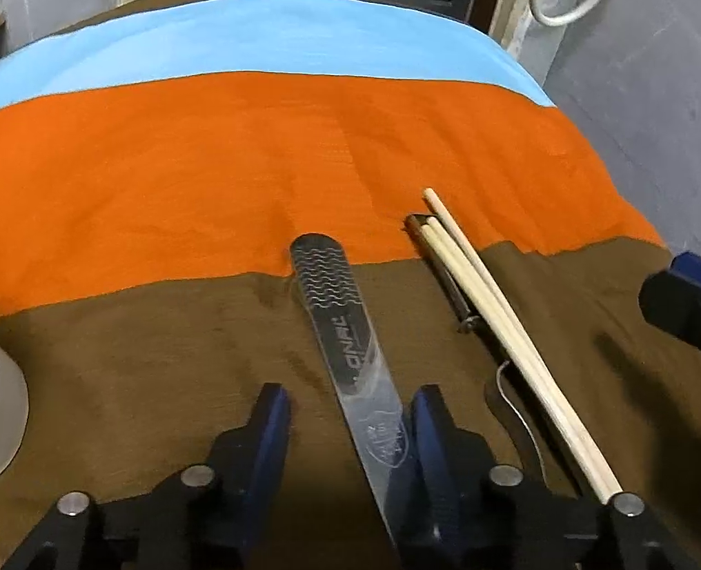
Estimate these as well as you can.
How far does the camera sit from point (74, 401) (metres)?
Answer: 0.110 m.
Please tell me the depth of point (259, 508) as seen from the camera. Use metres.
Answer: 0.078 m.
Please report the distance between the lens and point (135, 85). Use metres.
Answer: 0.208 m.
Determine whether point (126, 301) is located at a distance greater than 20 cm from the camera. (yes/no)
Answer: No.
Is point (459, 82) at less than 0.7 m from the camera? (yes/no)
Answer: Yes.
